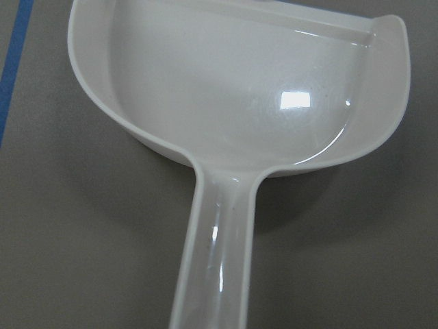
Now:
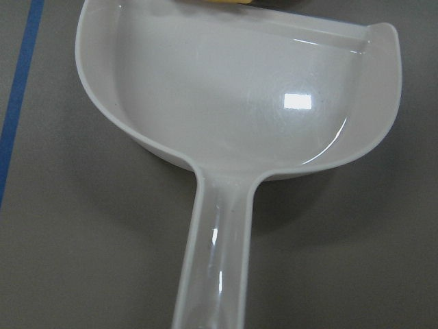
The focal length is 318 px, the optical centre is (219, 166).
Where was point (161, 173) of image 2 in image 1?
[158, 168]
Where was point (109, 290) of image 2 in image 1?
[102, 291]
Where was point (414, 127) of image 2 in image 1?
[421, 123]
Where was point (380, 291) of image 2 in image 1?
[385, 293]
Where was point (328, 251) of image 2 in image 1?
[331, 251]
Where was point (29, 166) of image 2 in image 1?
[19, 161]
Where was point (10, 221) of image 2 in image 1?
out of view
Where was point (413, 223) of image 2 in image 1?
[419, 222]
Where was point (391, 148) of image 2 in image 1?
[398, 145]
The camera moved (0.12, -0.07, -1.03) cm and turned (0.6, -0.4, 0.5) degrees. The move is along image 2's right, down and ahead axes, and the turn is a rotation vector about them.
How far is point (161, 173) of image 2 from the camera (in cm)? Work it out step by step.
Match in image 1: (158, 168)
Lens distortion: small
With the camera's turn undone = (158, 168) rotated by (-0.6, 0.4, -0.5) degrees = (160, 172)
Disparity in x = 160 - 161 = -1 px, too small to triangulate
Depth ≈ 23.6 cm
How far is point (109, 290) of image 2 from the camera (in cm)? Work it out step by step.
Match in image 1: (102, 291)
Lens distortion: small
With the camera's turn undone = (102, 291) rotated by (-0.6, 0.4, -0.5) degrees = (105, 296)
Disparity in y = 296 - 290 = 6 px, too small to triangulate
Depth ≈ 21.3 cm
